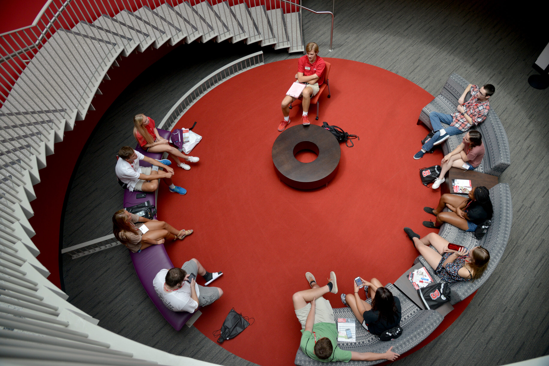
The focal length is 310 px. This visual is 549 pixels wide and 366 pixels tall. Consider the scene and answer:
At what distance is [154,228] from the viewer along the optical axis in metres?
5.29

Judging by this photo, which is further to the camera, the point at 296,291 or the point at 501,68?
the point at 501,68

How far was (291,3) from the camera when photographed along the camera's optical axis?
25.9 feet

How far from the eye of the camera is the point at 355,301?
15.4 feet

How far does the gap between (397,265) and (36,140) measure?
6.13m

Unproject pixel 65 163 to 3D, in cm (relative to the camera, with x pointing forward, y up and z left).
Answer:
(646, 41, 435)

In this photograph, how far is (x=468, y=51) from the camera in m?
7.78

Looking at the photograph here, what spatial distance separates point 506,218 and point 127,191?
625cm

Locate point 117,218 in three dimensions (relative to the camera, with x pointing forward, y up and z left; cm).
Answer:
(461, -53, 233)

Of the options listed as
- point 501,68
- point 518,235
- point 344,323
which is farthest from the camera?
point 501,68

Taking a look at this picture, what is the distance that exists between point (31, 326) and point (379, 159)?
5.92 meters

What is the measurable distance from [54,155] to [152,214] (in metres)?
2.54

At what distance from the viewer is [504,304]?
495 cm

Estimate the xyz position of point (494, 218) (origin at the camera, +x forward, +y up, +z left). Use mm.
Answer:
(4664, -528, -3301)

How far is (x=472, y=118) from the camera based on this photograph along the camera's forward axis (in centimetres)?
573

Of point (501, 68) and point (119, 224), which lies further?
point (501, 68)

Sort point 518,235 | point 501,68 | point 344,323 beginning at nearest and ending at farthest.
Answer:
point 344,323, point 518,235, point 501,68

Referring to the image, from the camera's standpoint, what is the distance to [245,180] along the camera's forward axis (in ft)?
21.1

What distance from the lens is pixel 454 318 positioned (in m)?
4.89

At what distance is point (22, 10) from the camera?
23.8ft

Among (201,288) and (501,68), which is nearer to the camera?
(201,288)

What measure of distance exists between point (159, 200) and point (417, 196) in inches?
200

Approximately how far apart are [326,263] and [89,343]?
12.4ft
